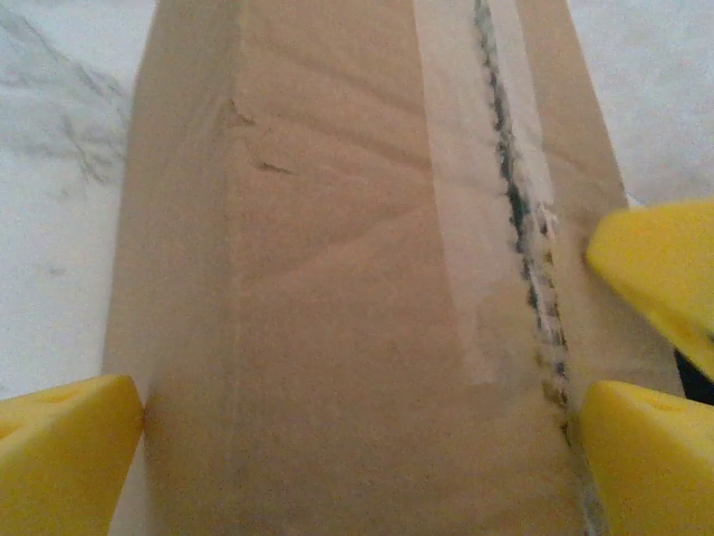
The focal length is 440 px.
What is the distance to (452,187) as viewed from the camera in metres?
0.093

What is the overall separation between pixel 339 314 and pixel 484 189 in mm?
50

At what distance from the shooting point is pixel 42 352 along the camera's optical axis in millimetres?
178

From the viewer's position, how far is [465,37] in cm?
11.4

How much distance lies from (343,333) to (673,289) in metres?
0.075

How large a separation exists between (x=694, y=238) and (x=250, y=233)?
9.4cm

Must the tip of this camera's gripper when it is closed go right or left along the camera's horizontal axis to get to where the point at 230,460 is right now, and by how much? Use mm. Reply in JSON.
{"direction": "left", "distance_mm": 18}

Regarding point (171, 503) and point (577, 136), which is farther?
point (577, 136)

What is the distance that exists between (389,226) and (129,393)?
2.57 inches

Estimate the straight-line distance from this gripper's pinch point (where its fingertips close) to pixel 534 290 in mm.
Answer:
47

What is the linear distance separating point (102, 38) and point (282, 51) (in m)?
0.216

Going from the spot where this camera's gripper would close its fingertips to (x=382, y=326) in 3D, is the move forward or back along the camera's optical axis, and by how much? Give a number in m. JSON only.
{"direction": "back", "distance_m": 0.021}

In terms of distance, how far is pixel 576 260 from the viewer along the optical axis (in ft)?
0.367

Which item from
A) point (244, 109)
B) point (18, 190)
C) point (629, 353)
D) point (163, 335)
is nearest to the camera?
point (244, 109)

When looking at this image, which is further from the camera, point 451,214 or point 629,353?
point 629,353

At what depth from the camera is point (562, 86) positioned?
13.6 cm

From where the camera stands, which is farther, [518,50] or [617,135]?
[617,135]

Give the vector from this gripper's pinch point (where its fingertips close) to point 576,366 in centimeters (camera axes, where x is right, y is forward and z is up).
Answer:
(5.0, 0.5, 0.6)

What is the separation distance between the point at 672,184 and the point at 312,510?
0.628 metres

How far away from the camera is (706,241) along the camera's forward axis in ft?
0.303

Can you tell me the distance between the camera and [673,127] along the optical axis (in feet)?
1.466

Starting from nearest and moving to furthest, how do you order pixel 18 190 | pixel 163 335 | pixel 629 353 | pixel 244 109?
pixel 244 109 < pixel 163 335 < pixel 629 353 < pixel 18 190

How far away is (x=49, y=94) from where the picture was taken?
0.211m

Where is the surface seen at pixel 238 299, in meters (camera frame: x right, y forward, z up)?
(-0.017, 0.064, -0.005)

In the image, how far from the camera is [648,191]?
54.5 cm

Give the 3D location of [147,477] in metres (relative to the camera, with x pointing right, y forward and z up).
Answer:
(-0.044, 0.092, -0.045)

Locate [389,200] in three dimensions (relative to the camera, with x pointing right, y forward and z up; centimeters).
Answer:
(0.7, 8.3, 1.2)
